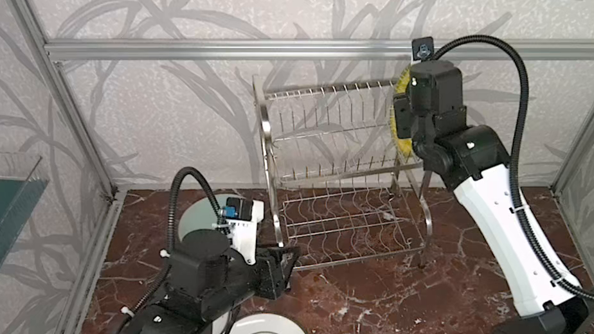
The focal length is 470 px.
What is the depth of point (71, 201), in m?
1.115
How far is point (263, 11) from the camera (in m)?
0.932
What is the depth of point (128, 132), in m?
1.149
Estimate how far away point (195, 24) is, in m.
0.948
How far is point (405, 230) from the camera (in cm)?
112.1
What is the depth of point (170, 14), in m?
0.929
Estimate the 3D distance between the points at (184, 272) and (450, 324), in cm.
63.6
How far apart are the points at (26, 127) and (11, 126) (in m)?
0.044
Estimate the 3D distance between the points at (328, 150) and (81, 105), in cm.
58.5
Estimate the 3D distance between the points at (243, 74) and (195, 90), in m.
0.120
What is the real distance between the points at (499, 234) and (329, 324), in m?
0.495
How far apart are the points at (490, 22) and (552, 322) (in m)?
0.679
